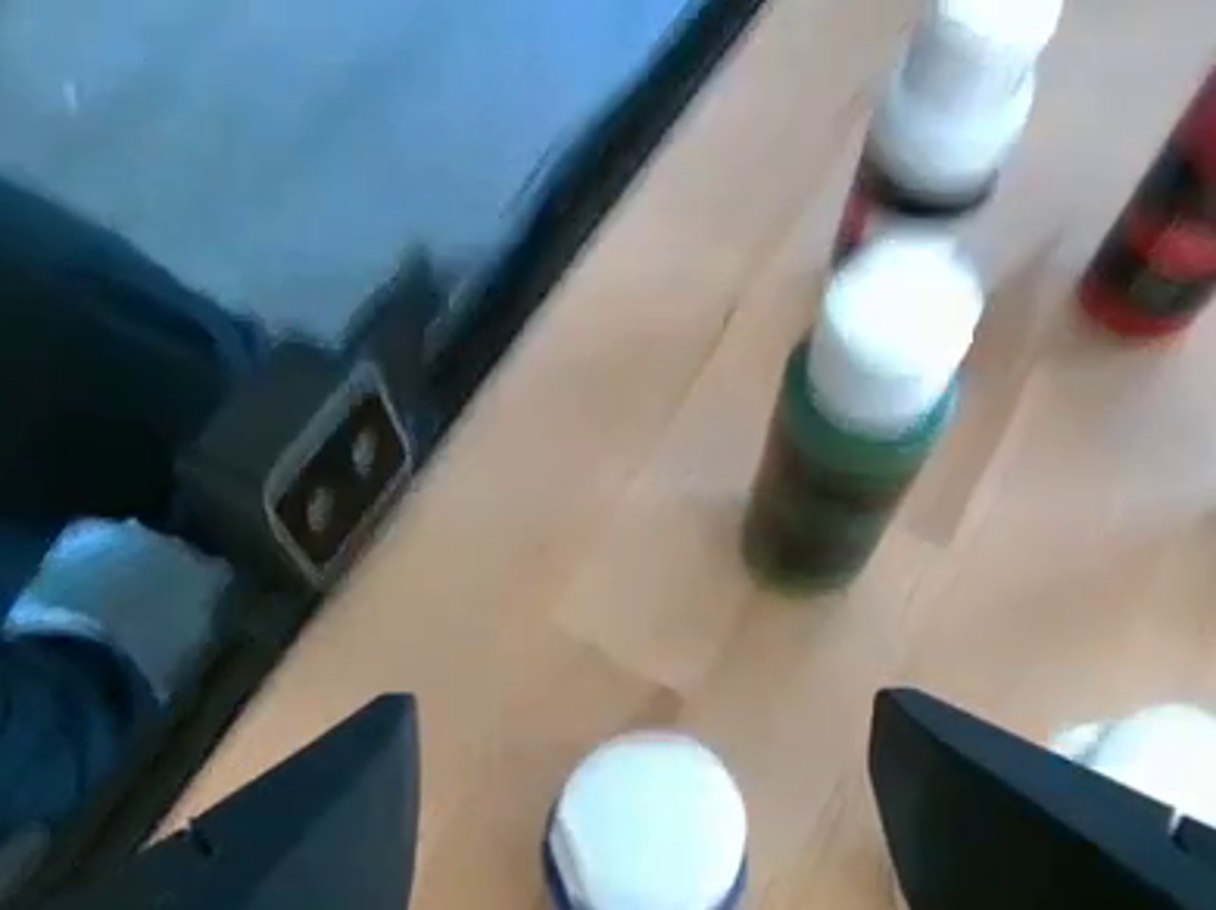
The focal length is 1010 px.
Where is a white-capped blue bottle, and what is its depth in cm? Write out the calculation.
Pixel: (643, 842)
Endpoints: (544, 844), (746, 844)
Span in pixels = 746 - 544 = 202 px
Actual span ≈ 2.9 cm
Depth = focal length × actual span / span in pixels = 1010 × 2.9 / 202 = 14.5 cm
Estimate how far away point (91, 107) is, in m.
1.48
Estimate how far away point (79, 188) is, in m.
1.42
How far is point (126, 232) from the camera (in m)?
1.38
